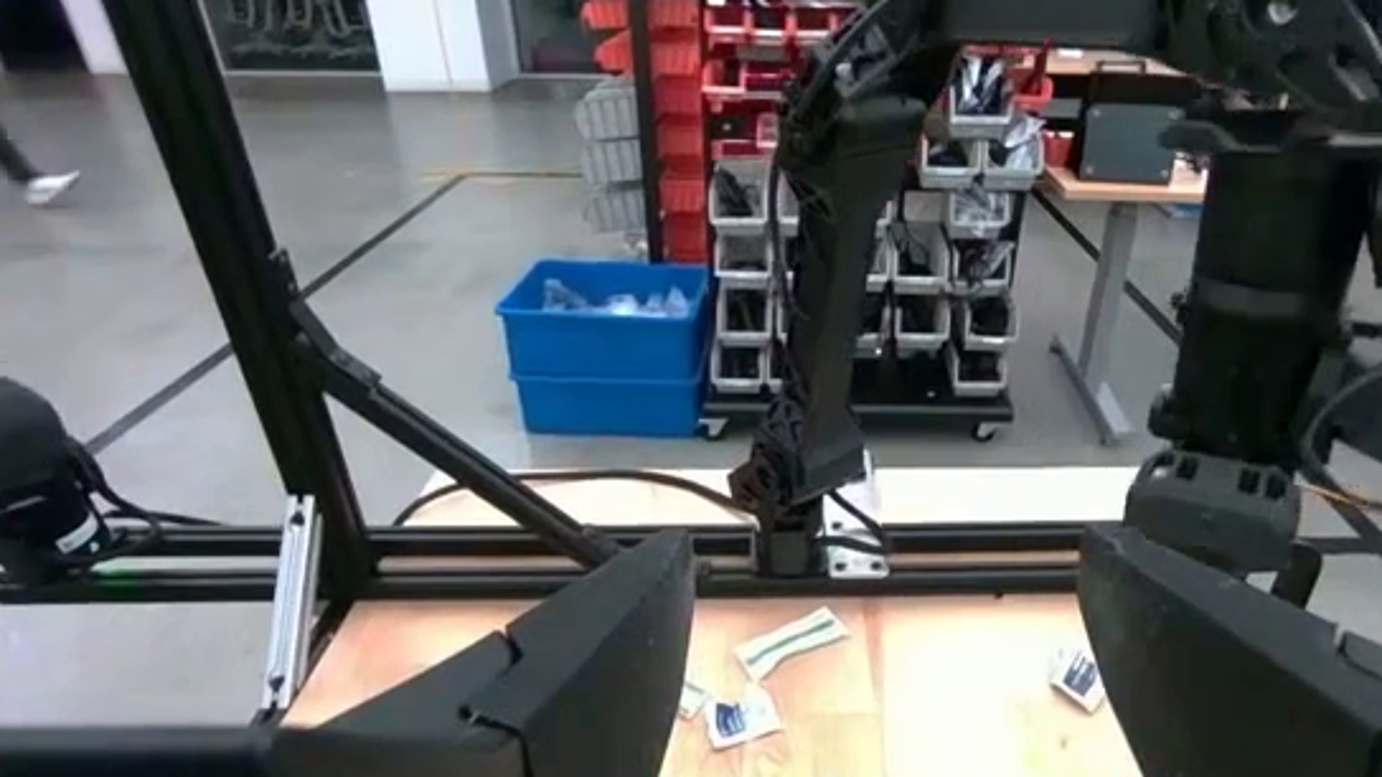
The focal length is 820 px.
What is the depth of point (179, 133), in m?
0.48
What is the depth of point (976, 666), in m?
0.63
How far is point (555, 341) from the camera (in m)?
2.32
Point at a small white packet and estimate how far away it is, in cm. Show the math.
Pixel: (740, 719)
Opposite edges: (711, 728), (773, 705)
Size in pixels = √((773 - 711)² + (728 - 705)²) = 66 px
Real size ≈ 4.6 cm
Distance = focal length · real size / size in pixels = 820 · 4.6 / 66 = 57.2 cm
